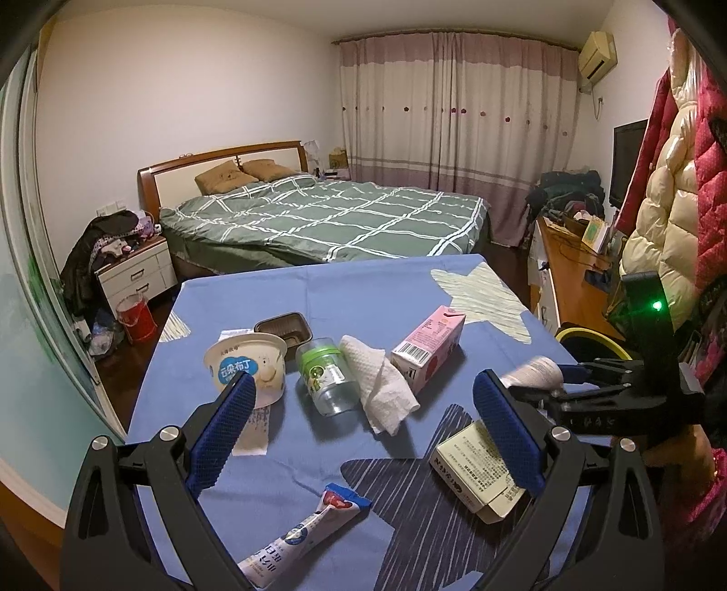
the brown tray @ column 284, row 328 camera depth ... 36.2 cm
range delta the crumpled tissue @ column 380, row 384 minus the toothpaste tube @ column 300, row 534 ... 13.1 cm
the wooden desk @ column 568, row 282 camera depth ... 92.2 cm
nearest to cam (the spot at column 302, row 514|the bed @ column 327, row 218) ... the spot at column 302, row 514
